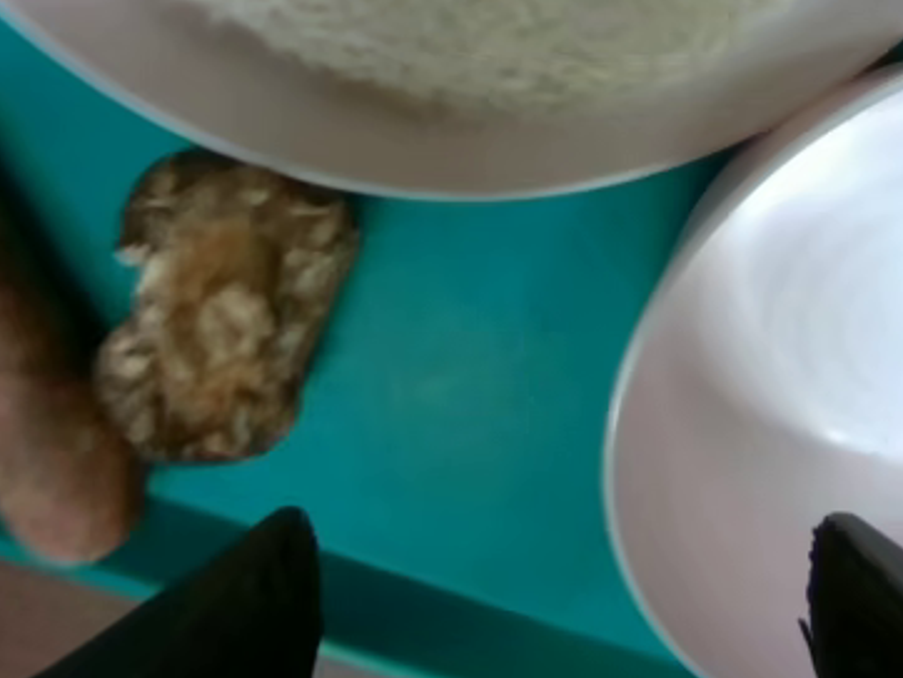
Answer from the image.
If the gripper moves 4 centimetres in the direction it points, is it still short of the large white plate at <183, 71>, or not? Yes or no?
Yes.
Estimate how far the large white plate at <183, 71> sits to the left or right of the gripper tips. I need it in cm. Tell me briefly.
Roughly 6.0 centimetres left.
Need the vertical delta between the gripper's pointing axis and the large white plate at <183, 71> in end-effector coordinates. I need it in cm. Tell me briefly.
4.5 centimetres up relative to the gripper axis.
